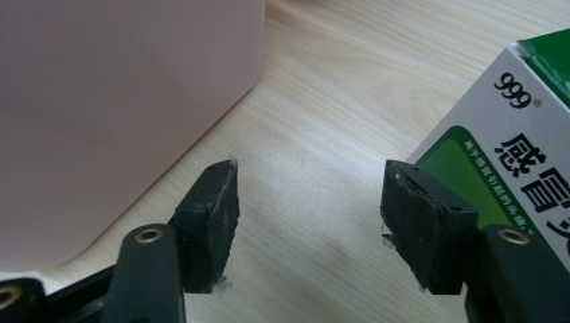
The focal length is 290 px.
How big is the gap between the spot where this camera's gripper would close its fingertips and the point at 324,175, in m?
0.031

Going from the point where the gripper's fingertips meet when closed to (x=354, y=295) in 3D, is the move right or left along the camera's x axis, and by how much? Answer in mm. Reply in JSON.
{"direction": "right", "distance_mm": 19}

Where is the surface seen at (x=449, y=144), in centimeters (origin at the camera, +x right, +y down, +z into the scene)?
(6.1, -0.6, 10.7)

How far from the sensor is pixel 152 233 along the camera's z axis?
6.9cm

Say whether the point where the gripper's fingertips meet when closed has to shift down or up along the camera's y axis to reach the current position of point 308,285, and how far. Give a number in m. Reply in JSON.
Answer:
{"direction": "down", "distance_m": 0.044}

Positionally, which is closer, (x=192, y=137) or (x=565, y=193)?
(x=565, y=193)

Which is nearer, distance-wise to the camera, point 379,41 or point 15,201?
point 15,201

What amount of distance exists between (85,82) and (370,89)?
0.453ft

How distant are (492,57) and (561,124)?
0.143 metres

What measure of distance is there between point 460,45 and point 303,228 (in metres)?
0.162

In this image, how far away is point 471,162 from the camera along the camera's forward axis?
3.93 inches

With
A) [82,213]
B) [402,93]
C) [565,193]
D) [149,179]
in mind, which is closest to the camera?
[565,193]

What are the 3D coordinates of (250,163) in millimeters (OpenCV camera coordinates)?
(-16, 1, 142)

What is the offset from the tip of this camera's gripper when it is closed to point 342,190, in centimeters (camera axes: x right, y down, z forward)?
(1.8, 0.7, 2.6)

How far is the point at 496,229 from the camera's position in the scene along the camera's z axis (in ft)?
0.212

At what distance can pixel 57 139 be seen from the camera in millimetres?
82

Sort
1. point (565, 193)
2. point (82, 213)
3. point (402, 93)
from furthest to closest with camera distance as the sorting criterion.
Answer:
1. point (402, 93)
2. point (82, 213)
3. point (565, 193)

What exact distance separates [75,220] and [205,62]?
0.076 meters

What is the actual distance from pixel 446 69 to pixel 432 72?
1.1 centimetres

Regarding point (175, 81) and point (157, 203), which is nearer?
point (175, 81)

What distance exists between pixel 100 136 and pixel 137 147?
0.059 feet

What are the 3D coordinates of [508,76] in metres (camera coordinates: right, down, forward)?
(0.063, -0.024, 0.081)

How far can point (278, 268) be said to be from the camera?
12.1cm

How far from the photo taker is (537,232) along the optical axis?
0.276 ft

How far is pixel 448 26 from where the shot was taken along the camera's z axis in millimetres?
198

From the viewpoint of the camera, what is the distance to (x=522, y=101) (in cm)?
8.0

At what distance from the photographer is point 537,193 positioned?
0.081m
